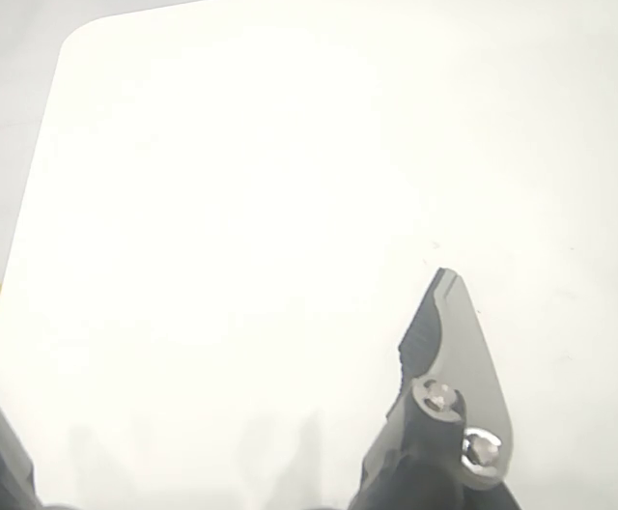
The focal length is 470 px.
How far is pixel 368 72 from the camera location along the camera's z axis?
1.409ft

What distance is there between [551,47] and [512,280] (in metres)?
0.25

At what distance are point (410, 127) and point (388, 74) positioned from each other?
0.224ft

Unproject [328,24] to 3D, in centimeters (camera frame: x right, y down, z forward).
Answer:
(2.0, -23.0, 47.3)

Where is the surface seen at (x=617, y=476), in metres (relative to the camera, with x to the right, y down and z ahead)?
(0.149, 0.108, 0.256)

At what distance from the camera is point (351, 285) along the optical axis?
309 millimetres

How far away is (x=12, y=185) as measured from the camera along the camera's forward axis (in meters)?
1.24

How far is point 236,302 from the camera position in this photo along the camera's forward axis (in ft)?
0.98

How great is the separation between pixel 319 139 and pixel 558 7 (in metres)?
0.29

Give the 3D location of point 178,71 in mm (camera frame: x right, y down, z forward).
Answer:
(-124, -179, 432)

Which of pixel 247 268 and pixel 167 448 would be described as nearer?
pixel 167 448

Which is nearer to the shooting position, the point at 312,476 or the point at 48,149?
the point at 312,476

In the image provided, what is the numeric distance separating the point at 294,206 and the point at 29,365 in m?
0.21

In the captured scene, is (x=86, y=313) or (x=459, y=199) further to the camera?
(x=459, y=199)

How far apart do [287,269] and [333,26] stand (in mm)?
286

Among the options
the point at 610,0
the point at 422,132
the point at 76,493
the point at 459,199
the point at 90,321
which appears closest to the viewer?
the point at 76,493

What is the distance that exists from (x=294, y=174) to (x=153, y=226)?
0.375 feet

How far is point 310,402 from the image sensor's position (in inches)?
10.48

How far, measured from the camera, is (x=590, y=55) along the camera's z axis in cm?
44.4

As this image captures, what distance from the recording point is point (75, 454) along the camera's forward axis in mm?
239

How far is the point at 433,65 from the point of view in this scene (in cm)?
43.6

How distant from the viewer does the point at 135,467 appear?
238 mm

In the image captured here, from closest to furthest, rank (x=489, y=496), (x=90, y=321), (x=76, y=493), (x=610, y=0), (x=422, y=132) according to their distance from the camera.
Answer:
1. (x=489, y=496)
2. (x=76, y=493)
3. (x=90, y=321)
4. (x=422, y=132)
5. (x=610, y=0)
